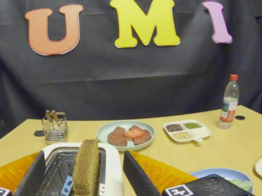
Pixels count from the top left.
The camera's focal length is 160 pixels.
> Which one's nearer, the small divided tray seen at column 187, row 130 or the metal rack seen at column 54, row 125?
Pretty sure it's the metal rack.
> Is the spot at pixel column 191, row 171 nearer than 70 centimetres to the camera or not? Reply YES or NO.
YES
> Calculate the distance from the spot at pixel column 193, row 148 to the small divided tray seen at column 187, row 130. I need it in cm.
The distance is about 11.2 centimetres.
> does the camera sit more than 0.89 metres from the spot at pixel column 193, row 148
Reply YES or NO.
NO
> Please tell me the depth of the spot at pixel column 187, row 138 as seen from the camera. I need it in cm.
Depth: 51.9 centimetres.
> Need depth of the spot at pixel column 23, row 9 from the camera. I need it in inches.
The camera is 24.3 inches from the spot at pixel column 23, row 9.
